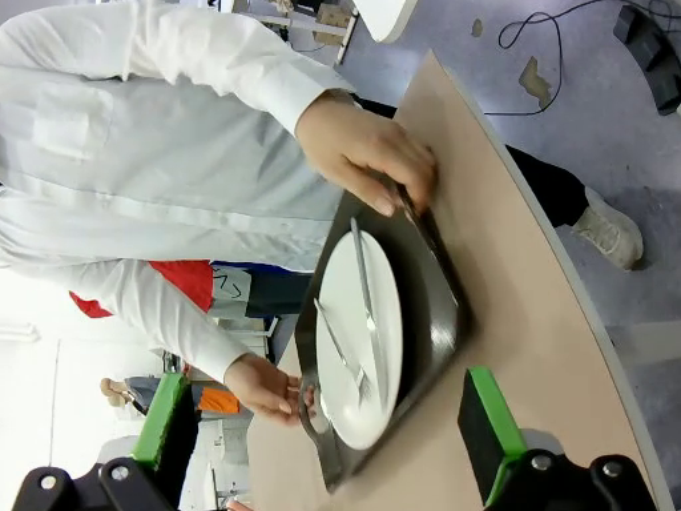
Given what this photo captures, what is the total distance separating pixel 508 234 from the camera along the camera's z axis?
0.36 metres

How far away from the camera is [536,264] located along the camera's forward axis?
0.32 meters

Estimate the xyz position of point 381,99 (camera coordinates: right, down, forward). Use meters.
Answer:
(0.226, -0.866, 2.569)

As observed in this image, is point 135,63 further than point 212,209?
No

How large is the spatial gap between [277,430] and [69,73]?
79.1 centimetres

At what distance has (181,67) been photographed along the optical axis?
49.7 cm

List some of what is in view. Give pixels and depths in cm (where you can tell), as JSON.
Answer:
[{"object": "tray", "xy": [442, 308], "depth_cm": 39.9}, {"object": "plate", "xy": [362, 329]}]

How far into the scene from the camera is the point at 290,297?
8.777 ft

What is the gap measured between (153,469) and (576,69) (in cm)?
152.7

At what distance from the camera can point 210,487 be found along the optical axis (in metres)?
4.53

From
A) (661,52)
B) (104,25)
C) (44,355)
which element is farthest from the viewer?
(44,355)

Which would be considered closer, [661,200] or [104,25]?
[104,25]

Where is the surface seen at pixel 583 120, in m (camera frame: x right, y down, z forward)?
(0.712, -0.396, 1.251)

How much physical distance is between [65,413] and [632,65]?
19.039 feet

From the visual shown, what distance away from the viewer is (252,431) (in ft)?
4.04

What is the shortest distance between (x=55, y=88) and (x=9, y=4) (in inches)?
128.16

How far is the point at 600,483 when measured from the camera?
0.267 ft

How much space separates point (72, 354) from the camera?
511.8cm
